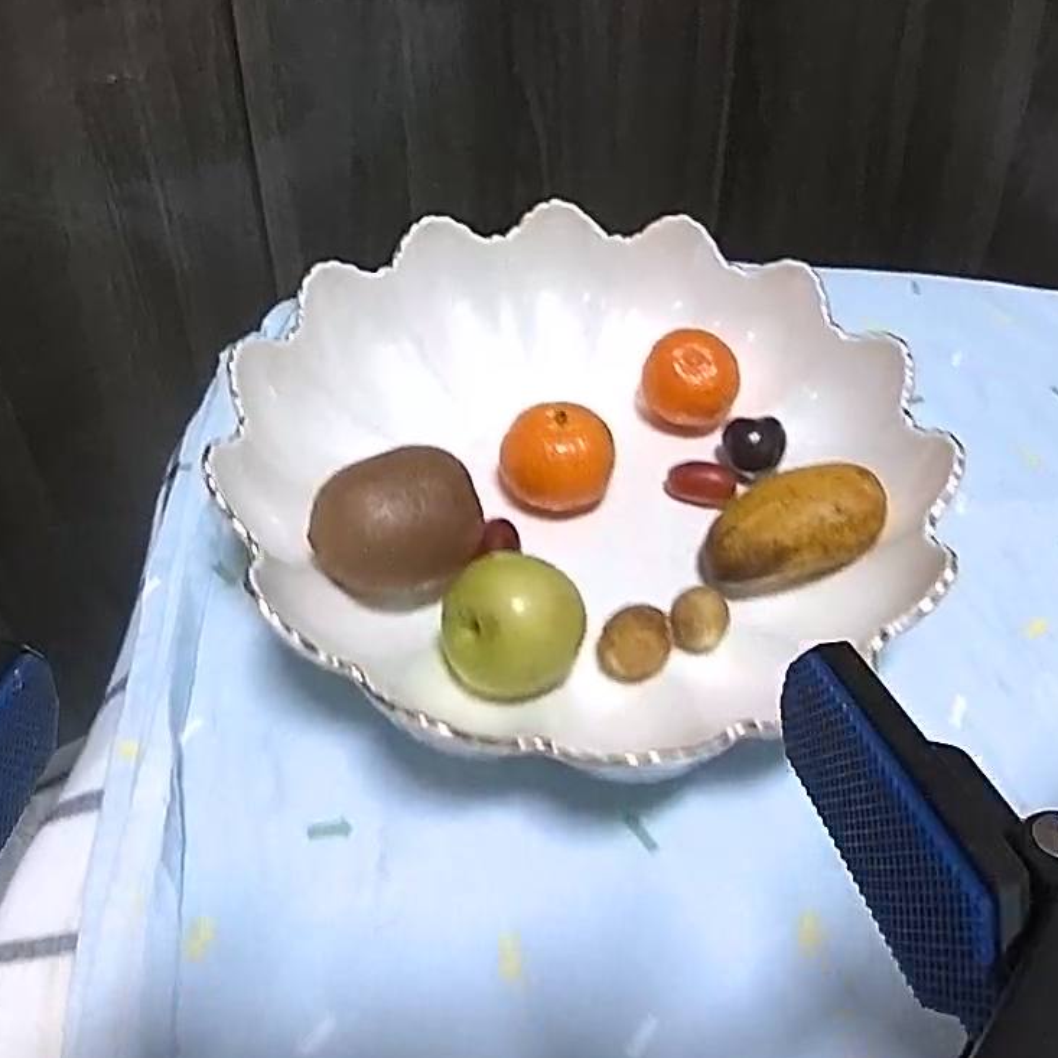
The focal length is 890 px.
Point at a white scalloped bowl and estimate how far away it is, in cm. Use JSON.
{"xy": [432, 350], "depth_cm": 41.6}
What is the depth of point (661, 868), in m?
0.25
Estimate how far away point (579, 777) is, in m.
0.28
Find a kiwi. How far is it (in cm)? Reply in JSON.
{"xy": [400, 520], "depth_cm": 30.6}
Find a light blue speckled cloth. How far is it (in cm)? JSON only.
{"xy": [400, 1015], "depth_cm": 22.0}
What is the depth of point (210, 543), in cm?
35.9
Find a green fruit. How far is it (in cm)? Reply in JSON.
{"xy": [513, 624], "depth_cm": 27.7}
